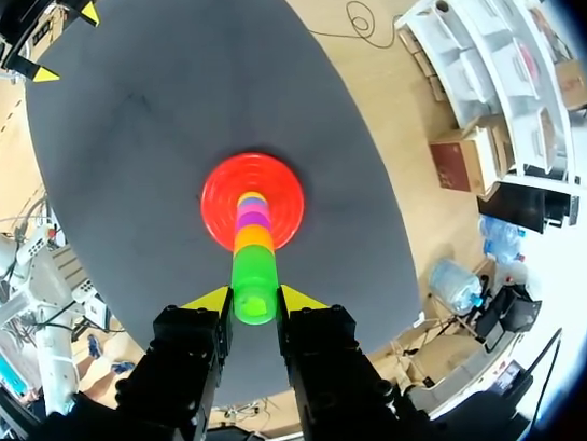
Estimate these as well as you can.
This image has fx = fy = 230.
<question>Checking: how far is the point at [248, 154] from my camera right now?
A: 21.8cm
B: 55.4cm
C: 34.8cm
D: 13.7cm</question>
<answer>C</answer>
<question>Say whether the point at [140, 242] sits closer to the lens than the point at [446, 300] does.
A: No
B: Yes</question>
<answer>B</answer>
<question>depth from camera for the point at [100, 189]
A: 32.8cm
B: 82.2cm
C: 51.9cm</question>
<answer>A</answer>
<question>What's the straight distance from the point at [361, 222] over to the point at [189, 26]?
A: 50.9cm
B: 24.5cm</question>
<answer>A</answer>
<question>If I'm looking through this camera, how far away is the point at [171, 222]?
A: 69.2cm
B: 129.5cm
C: 36.9cm
D: 19.7cm</question>
<answer>C</answer>
